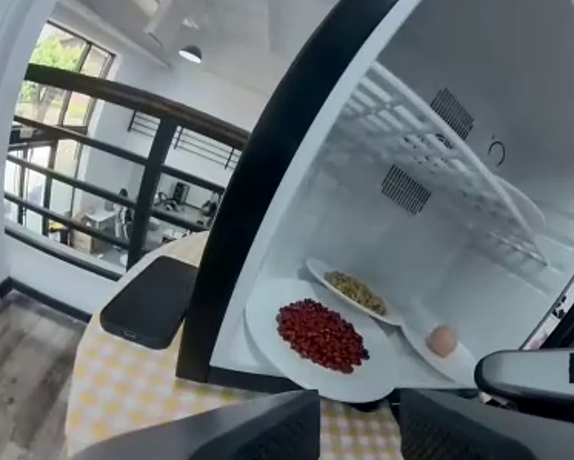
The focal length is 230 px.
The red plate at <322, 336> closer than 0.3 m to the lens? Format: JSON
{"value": true}
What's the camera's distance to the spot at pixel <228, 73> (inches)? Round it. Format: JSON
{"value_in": 179}
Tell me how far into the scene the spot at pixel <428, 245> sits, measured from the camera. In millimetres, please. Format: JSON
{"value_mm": 360}
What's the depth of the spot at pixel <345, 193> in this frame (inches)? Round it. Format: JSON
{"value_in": 13}
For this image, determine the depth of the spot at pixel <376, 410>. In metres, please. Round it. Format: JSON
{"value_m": 0.20}
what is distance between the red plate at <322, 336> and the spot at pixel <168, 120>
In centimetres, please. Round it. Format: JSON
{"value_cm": 94}
